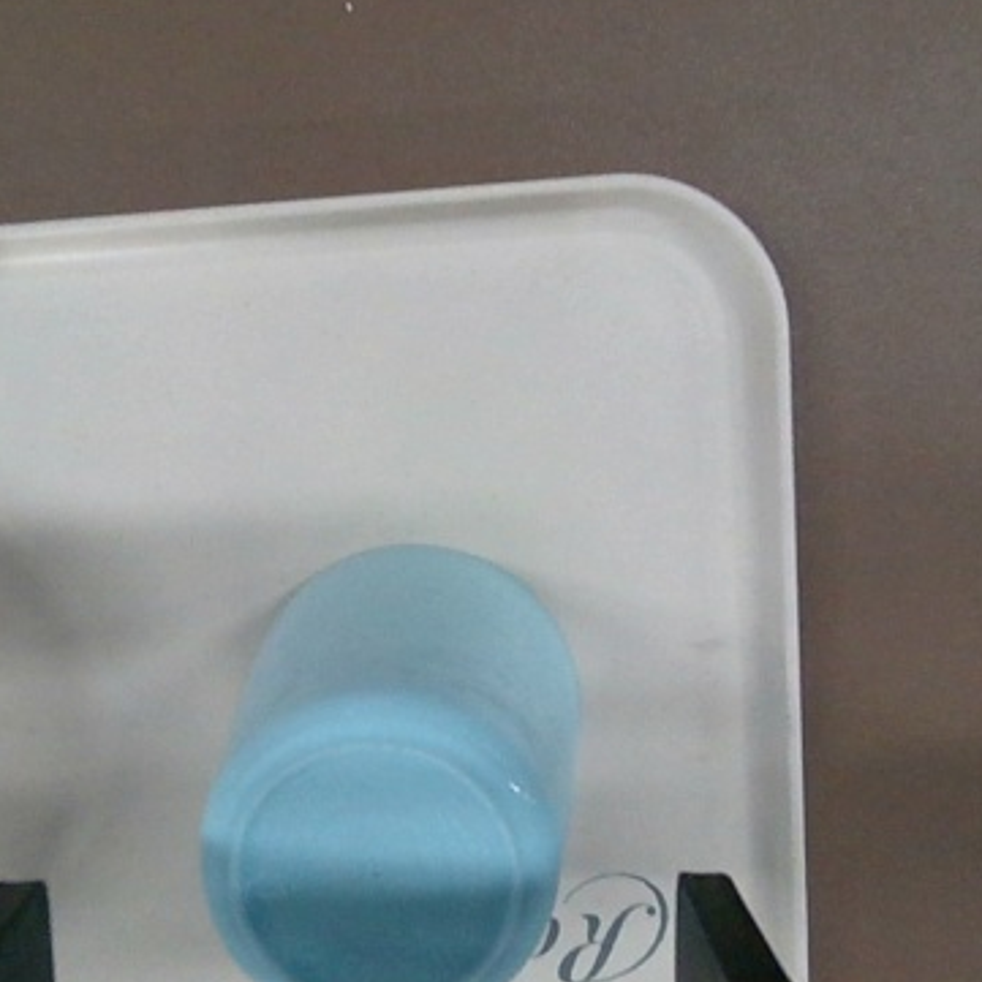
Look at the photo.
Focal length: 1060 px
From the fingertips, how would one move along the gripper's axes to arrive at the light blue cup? Right 0.3 cm; up 1.7 cm; back 0.8 cm
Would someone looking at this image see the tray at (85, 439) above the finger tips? Yes
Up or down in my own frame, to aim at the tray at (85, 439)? Up
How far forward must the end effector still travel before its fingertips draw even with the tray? 7.9 cm
